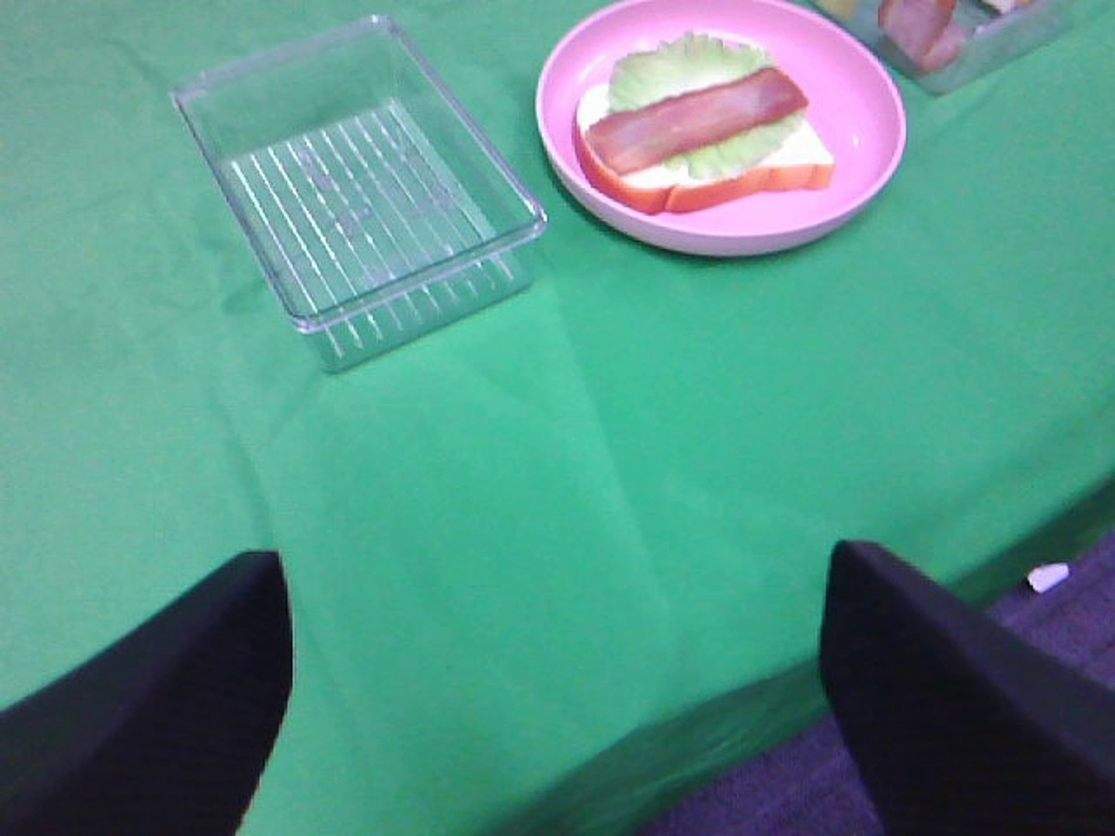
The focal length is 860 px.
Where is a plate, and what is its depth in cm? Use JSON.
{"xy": [858, 114], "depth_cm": 51.8}
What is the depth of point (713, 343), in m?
0.442
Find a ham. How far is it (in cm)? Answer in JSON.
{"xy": [629, 140], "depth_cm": 48.0}
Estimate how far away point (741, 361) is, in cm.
43.6
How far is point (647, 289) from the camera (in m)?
0.462
